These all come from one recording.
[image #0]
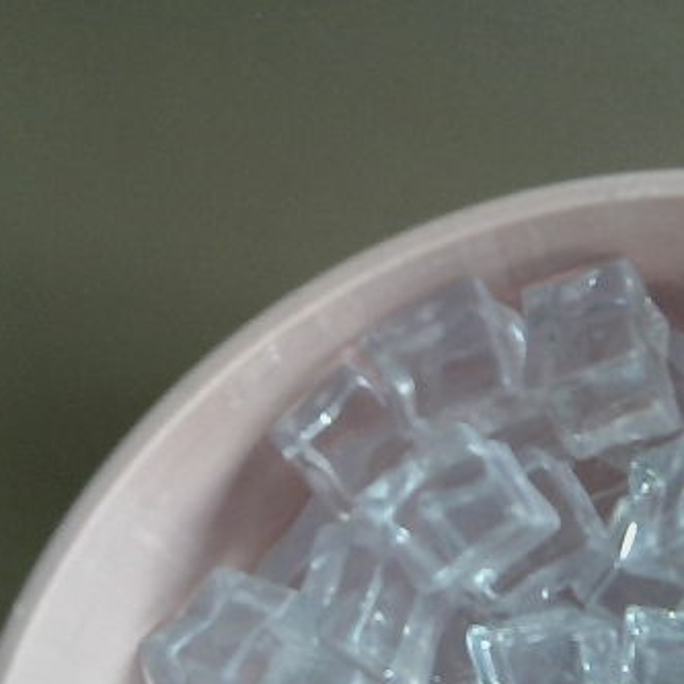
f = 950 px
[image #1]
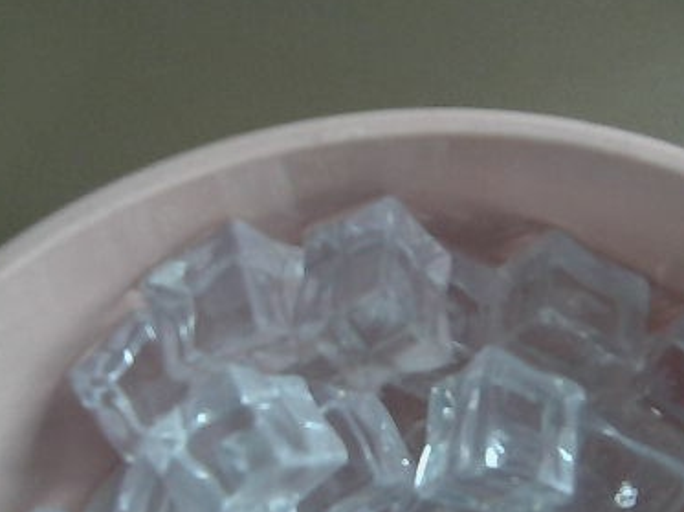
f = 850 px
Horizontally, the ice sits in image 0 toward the right.
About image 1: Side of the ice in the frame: right.
